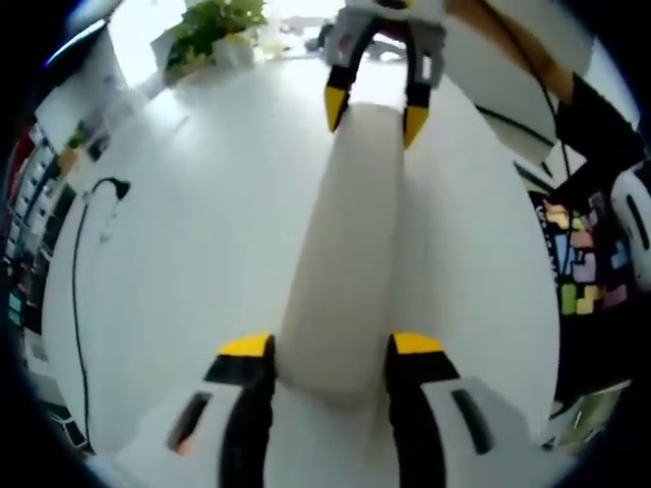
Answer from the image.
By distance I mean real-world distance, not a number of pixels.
- Distance, pixel x=390, y=219 to pixel x=215, y=286?
- 5.4 inches.
- Let me know the depth of pixel x=312, y=371.
- 3.3 inches.
- Report the depth value at pixel x=445, y=76.
- 14.1 inches.
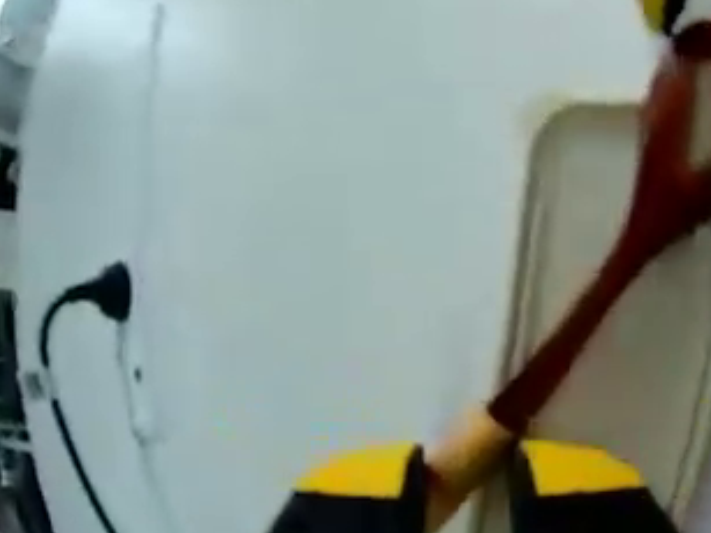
- Distance, pixel x=140, y=221 to pixel x=383, y=119?
- 7.5 inches.
- Let me know the depth of pixel x=232, y=147.
- 8.4 inches.
- Report the depth value at pixel x=383, y=119.
- 6.1 inches.
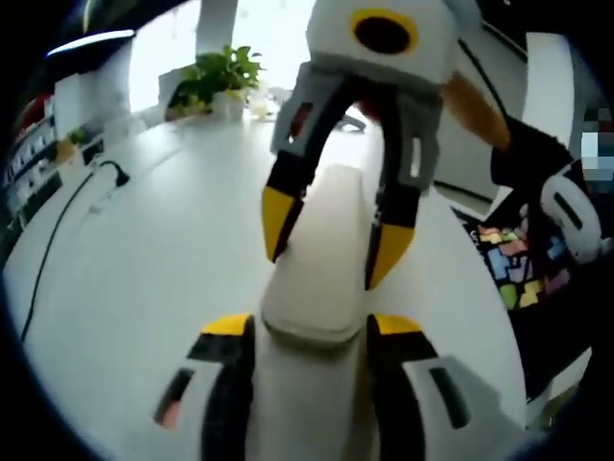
- Distance, pixel x=215, y=277 to pixel x=187, y=113?
- 41.1 inches.
- Let me know the depth of pixel x=404, y=178.
- 4.0 inches.
- Report the depth value at pixel x=277, y=376.
- 3.6 inches.
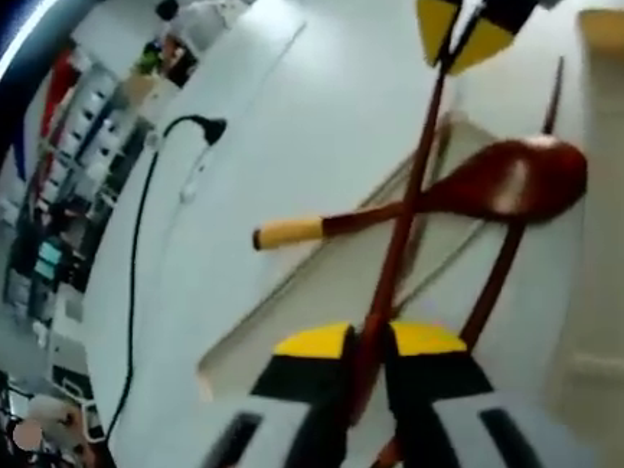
- Distance, pixel x=441, y=291 to pixel x=284, y=367?
- 2.9 inches.
- Let me know the depth of pixel x=456, y=35.
- 6.5 inches.
- Report the depth value at pixel x=241, y=347.
- 7.2 inches.
